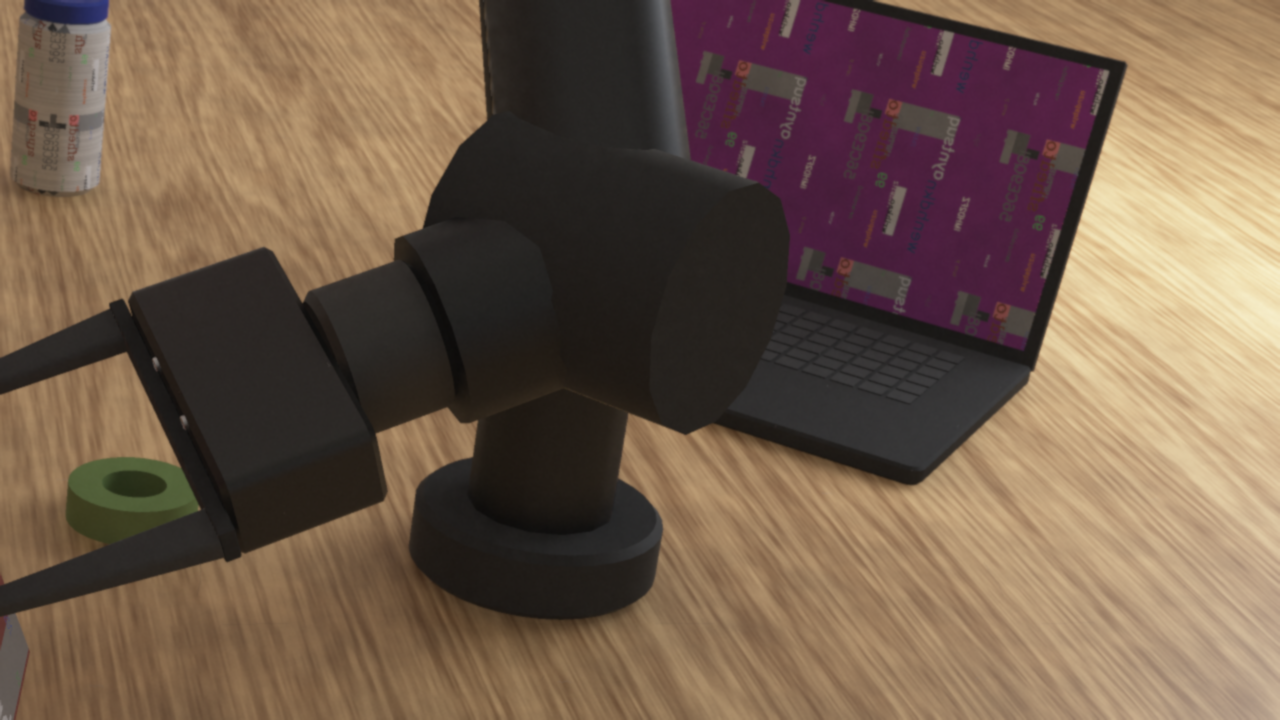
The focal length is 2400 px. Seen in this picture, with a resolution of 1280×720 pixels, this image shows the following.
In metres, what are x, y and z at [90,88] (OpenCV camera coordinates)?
(-0.372, -0.184, 1.625)

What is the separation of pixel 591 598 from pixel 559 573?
0.076 feet

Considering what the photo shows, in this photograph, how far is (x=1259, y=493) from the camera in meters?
1.468

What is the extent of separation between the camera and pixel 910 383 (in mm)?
1519

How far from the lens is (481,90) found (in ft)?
6.835

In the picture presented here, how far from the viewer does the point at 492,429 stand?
117.2 centimetres

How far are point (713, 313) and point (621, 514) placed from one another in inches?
13.97

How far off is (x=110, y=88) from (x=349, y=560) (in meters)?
0.834

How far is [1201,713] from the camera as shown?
3.872ft

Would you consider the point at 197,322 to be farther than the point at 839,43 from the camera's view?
No

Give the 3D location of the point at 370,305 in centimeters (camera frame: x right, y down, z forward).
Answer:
(-9.6, -1.9, 85.2)

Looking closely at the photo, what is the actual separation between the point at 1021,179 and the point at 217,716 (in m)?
0.762

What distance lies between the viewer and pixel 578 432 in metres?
1.159

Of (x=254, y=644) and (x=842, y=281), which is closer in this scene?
(x=254, y=644)

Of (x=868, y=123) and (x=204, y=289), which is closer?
(x=204, y=289)

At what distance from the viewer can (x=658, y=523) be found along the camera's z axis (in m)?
1.211

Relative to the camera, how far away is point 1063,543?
4.432 ft
